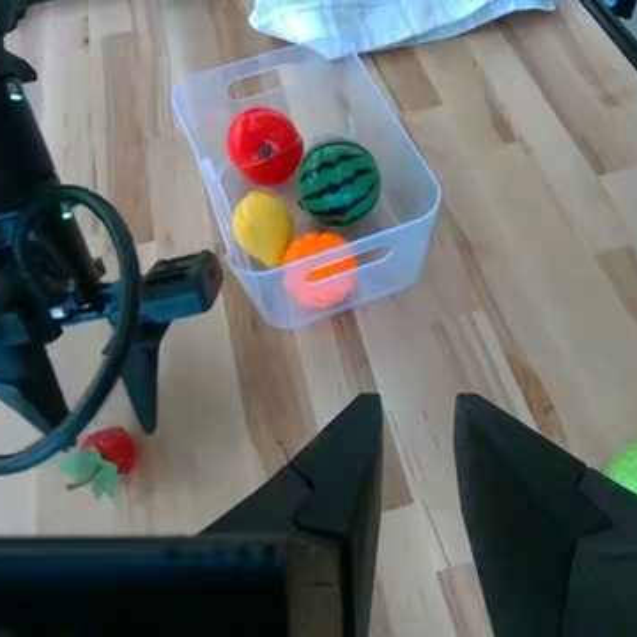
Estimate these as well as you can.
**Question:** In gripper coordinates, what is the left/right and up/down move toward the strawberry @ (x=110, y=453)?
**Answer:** Left 6.8 inches, then down 5.4 inches.

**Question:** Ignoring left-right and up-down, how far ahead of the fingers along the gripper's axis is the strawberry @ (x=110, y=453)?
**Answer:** 7.9 inches.

